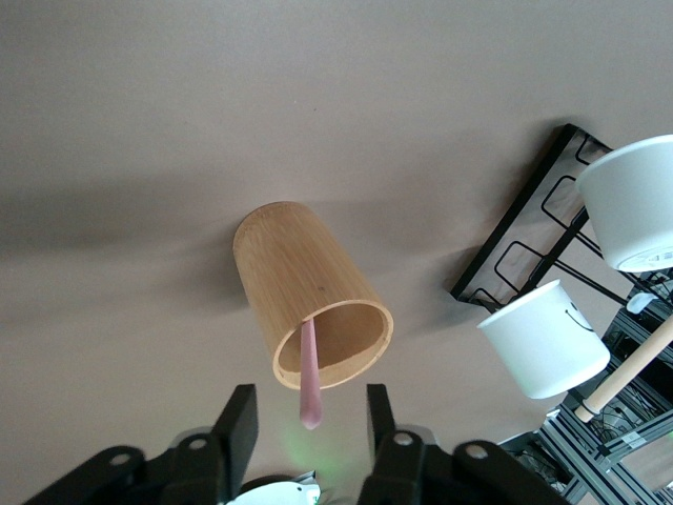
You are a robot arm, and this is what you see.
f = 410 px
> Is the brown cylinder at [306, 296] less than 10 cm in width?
Yes
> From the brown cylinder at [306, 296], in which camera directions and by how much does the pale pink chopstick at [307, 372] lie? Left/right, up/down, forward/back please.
Right by 0.5 cm / down by 2.7 cm / back by 6.4 cm
